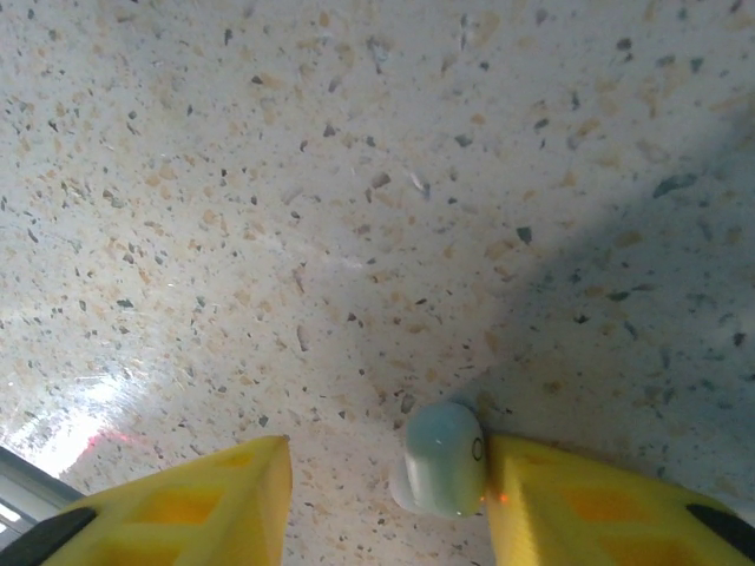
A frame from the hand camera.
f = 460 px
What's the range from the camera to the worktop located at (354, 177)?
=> ~8.2 centimetres
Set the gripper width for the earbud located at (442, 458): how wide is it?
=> ~1.6 centimetres
